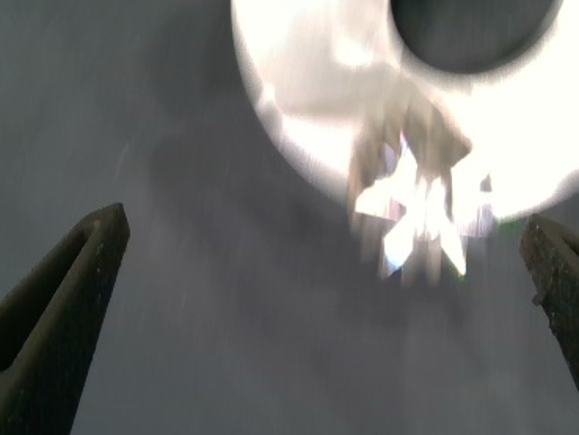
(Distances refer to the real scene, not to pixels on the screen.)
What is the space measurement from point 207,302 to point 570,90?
149mm

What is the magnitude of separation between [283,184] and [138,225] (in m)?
0.057

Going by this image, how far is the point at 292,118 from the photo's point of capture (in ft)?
0.542

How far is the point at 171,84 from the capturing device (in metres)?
0.166

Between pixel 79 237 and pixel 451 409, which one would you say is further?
pixel 451 409

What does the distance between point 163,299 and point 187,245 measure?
0.028 metres

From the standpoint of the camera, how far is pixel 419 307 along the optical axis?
0.679ft

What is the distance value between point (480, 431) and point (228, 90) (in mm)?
197

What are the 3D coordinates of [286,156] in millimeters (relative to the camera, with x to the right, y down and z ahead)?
(-1, -21, 177)

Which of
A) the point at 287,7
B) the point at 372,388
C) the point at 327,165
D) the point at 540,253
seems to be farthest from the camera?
the point at 372,388

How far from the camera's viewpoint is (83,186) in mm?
184

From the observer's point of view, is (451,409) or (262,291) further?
(451,409)

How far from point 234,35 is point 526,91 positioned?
92 millimetres

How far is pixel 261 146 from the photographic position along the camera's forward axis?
175 mm

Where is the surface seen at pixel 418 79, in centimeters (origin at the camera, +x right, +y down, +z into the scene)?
(4.0, -4.2, 16.0)

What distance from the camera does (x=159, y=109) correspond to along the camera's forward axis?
0.170 m

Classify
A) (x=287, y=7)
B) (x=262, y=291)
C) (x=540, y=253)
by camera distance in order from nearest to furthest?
(x=540, y=253) < (x=287, y=7) < (x=262, y=291)

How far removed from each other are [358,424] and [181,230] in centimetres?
13.0

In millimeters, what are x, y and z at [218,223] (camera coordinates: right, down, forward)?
(-26, 3, 190)

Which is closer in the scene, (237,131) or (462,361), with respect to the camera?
(237,131)

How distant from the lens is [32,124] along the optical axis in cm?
17.3

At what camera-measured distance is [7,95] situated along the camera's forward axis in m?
0.169

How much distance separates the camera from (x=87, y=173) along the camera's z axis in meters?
0.181
